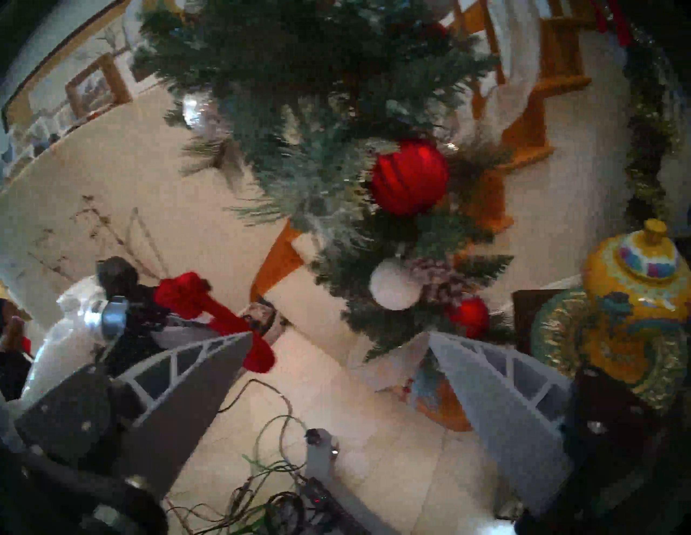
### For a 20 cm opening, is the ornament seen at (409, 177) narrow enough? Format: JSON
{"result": true}

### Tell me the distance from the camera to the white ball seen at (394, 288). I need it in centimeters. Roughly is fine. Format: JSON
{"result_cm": 32}

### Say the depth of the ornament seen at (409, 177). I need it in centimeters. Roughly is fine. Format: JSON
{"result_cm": 23}

